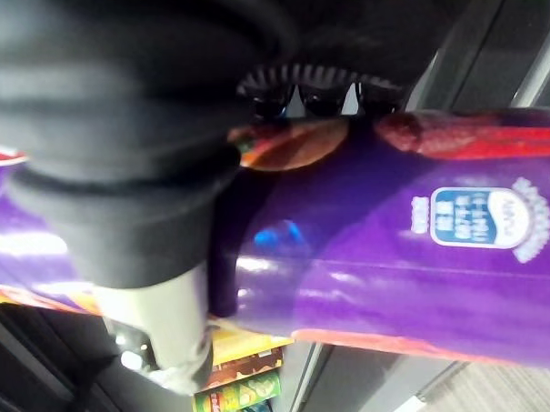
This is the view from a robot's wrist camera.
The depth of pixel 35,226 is 3.4 in.
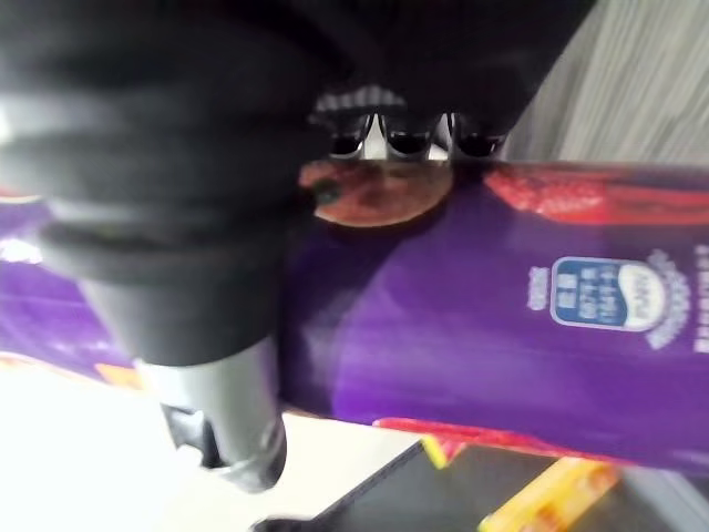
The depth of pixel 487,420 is 2.9 in.
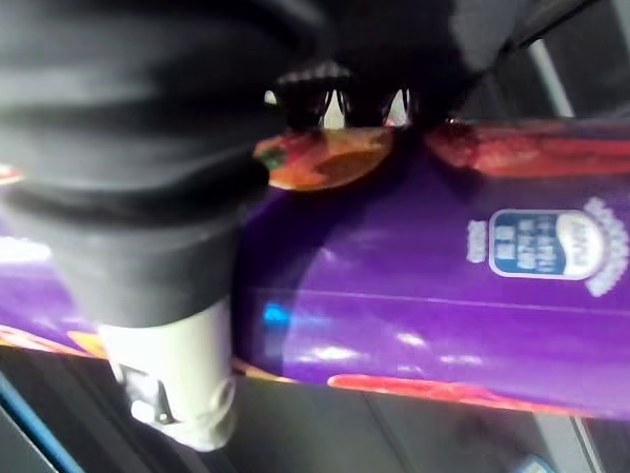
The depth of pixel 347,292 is 2.9 in.
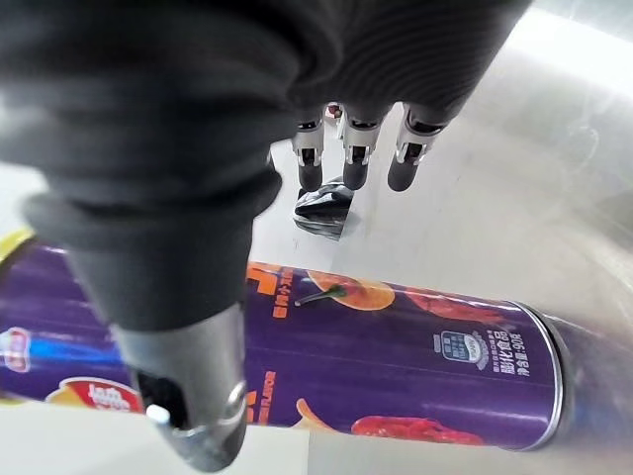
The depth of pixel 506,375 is 4.7 in.
